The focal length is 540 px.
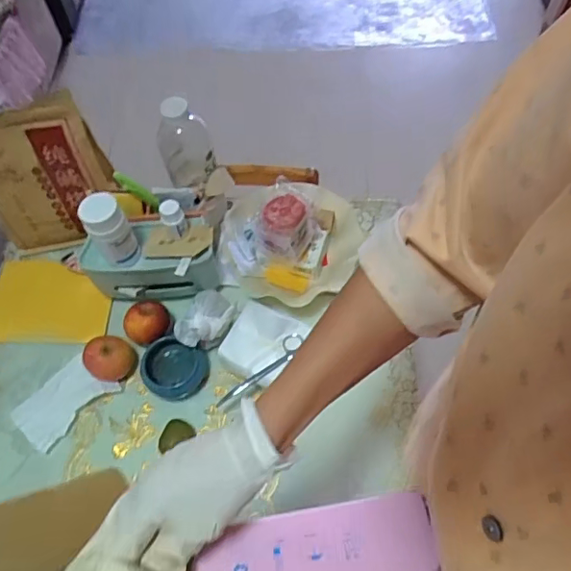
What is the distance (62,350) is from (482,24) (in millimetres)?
1952

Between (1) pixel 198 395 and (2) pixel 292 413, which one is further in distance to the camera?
(1) pixel 198 395

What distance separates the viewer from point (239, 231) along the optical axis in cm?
89.0

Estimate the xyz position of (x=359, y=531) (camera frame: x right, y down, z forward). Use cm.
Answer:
(5.3, 17.5, 38.1)

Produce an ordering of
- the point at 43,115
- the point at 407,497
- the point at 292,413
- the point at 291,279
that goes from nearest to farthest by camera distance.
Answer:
the point at 292,413, the point at 407,497, the point at 43,115, the point at 291,279

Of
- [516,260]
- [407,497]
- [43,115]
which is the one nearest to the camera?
[516,260]

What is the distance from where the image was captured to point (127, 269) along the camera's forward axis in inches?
30.85

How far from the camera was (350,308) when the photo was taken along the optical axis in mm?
362

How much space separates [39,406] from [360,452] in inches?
19.05

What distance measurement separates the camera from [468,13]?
207.1 centimetres

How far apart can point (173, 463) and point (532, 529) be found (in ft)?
0.701

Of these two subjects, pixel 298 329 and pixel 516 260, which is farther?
pixel 298 329

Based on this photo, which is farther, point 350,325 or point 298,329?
point 298,329

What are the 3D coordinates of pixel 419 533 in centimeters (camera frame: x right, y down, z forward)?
(9.5, 17.5, 37.5)

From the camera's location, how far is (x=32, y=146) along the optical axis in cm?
77.9

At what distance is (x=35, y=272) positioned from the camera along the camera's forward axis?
0.892m

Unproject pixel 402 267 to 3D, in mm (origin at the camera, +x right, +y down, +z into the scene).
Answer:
(76, -12, 348)

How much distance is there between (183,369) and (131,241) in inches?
8.18

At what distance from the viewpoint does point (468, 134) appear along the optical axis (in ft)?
1.076

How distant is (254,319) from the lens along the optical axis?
0.782 metres

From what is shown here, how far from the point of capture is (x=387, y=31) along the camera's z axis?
1.996 meters

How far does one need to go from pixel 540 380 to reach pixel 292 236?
0.582 metres

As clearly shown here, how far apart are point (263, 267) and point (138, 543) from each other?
1.983 feet
